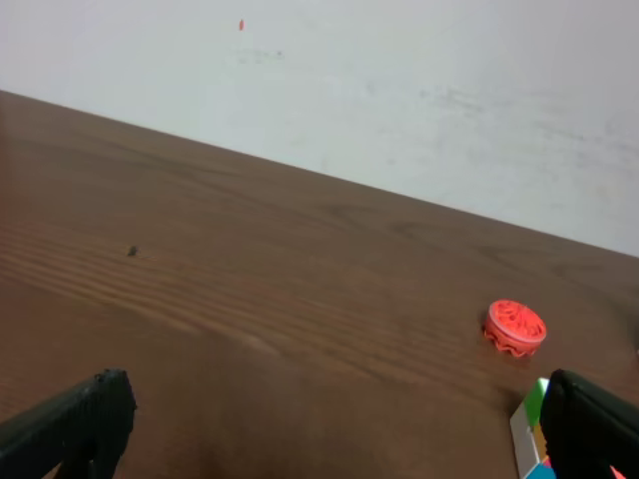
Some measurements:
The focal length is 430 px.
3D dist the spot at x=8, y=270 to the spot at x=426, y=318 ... 348 mm
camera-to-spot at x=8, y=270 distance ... 340 mm
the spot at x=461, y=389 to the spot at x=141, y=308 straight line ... 254 mm
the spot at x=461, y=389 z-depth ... 330 mm
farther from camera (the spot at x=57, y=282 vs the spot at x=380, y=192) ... the spot at x=380, y=192
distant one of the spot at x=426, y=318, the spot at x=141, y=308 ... the spot at x=426, y=318
